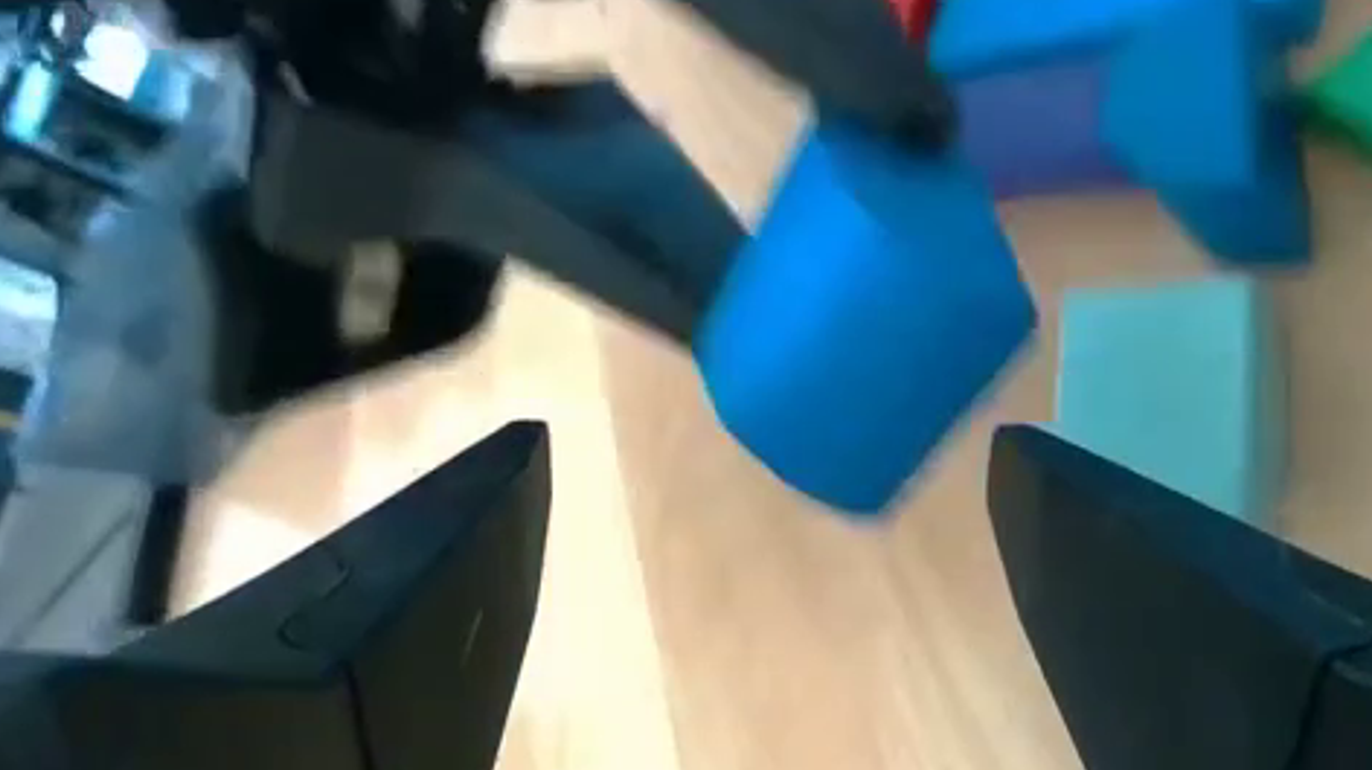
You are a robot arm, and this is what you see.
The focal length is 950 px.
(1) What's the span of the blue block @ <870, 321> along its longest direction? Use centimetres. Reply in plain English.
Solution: The longest measurement of the blue block @ <870, 321> is around 4.2 centimetres.
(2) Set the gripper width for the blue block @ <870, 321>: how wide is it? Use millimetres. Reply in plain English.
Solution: The estimated width of the blue block @ <870, 321> is 30 millimetres.
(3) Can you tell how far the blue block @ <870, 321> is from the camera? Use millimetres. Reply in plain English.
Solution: Seen from the camera, the blue block @ <870, 321> lies at a depth of 97 millimetres.
